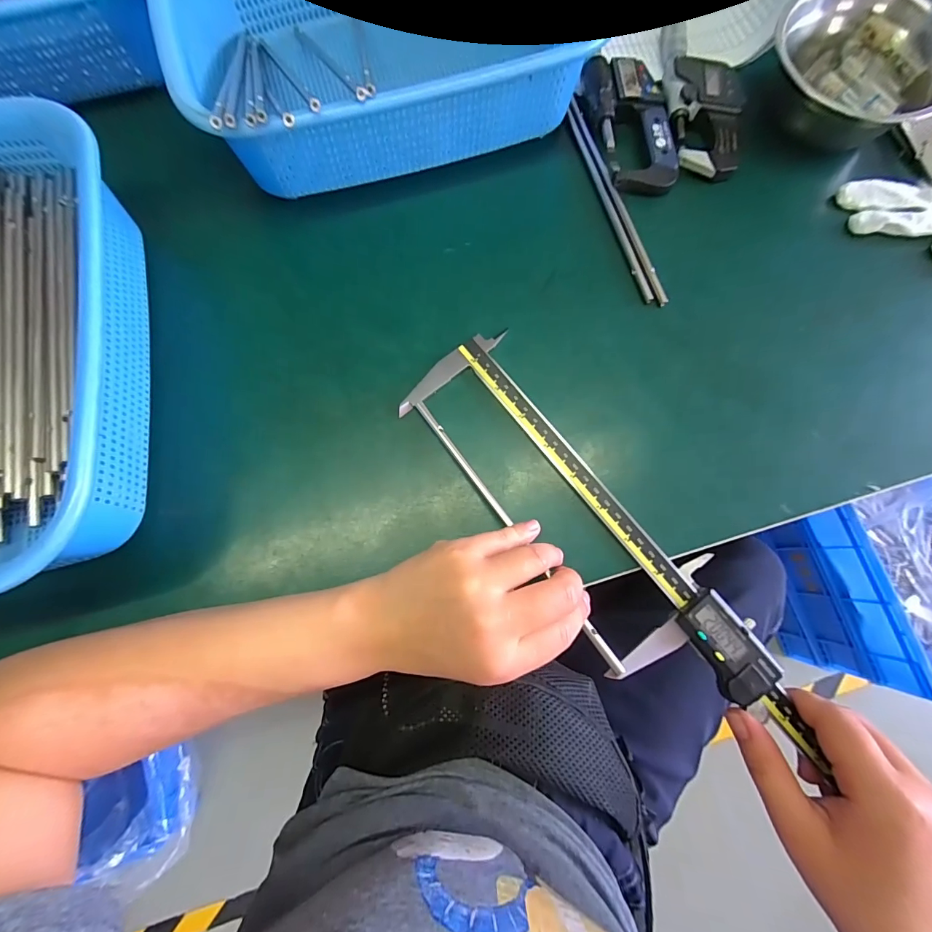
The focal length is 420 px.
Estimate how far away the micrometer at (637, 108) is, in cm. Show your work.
Edges: (602, 55), (660, 196)
True span ≈ 11.5 cm
Apparent span = √((660 − 602)² + (196 − 55)²) = 152 px
Distance = focal length × true span ÷ apparent span = 420 × 11.5 ÷ 152 = 31.8 cm
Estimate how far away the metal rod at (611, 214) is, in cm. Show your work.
Edges: (568, 107), (653, 303)
True span ≈ 15.9 cm
Apparent span = √((653 − 568)² + (303 − 107)²) = 214 px
Distance = focal length × true span ÷ apparent span = 420 × 15.9 ÷ 214 = 31.2 cm
